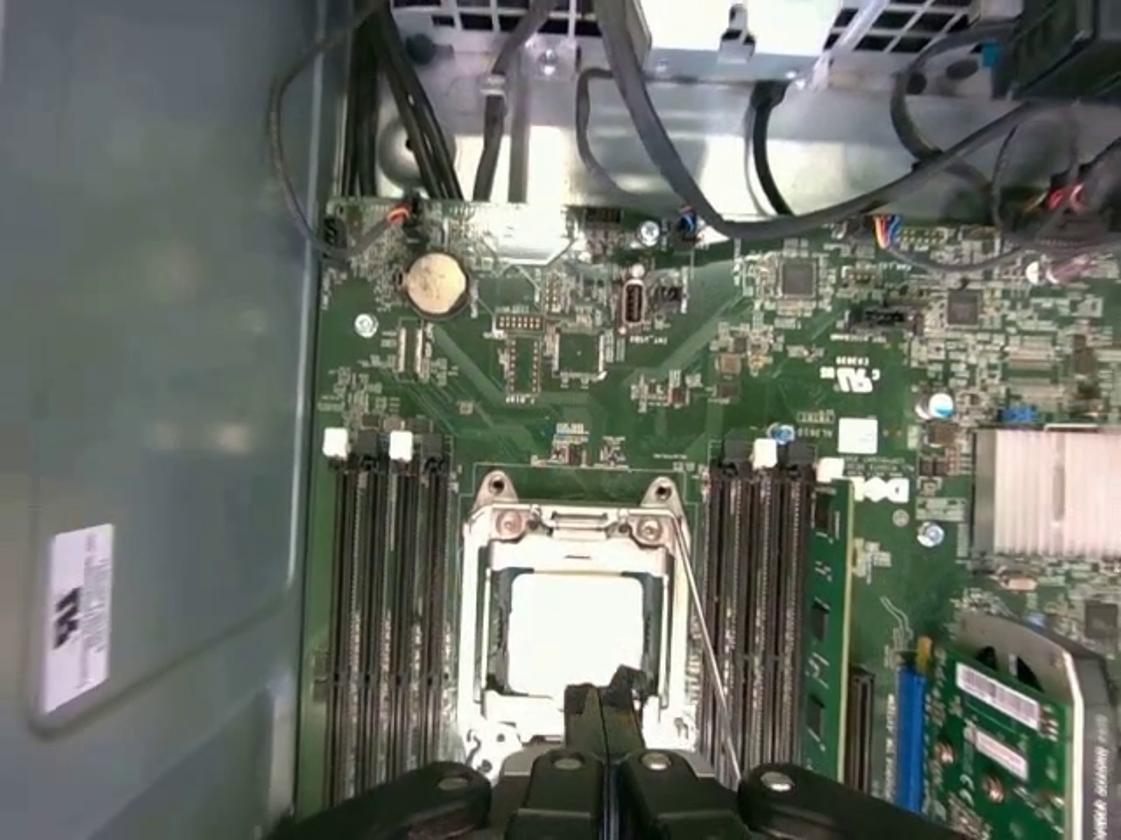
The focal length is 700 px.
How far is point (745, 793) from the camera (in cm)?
10.6
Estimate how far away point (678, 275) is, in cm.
23.9
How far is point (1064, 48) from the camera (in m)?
0.18
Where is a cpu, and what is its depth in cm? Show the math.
Location: (568, 630)
Opposite edges: (508, 634), (643, 634)
Size in the image = 643 − 508 = 135 px
Physical size ≈ 4.4 cm
Depth = focal length × physical size ÷ size in the image = 700 × 4.4 ÷ 135 = 22.8 cm
